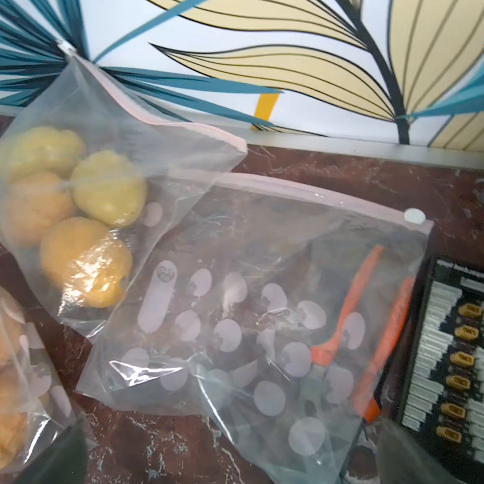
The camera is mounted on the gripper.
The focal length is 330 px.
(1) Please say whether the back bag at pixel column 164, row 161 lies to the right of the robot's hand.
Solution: no
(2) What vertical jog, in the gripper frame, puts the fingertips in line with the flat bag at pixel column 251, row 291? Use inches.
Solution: down 3.1 in
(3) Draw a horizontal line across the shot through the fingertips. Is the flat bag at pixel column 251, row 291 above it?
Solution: yes
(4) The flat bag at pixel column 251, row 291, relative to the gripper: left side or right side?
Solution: right
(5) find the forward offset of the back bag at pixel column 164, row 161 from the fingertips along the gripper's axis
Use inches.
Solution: 10.0 in
